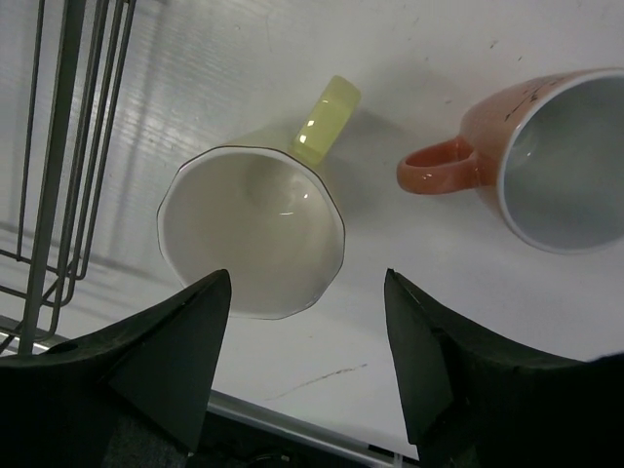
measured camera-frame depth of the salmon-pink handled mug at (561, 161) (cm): 22.8
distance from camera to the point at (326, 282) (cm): 17.4
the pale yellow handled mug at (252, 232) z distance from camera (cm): 24.5
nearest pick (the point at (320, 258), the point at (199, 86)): point at (320, 258)
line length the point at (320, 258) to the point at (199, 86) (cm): 14.5
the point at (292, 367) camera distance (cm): 33.4
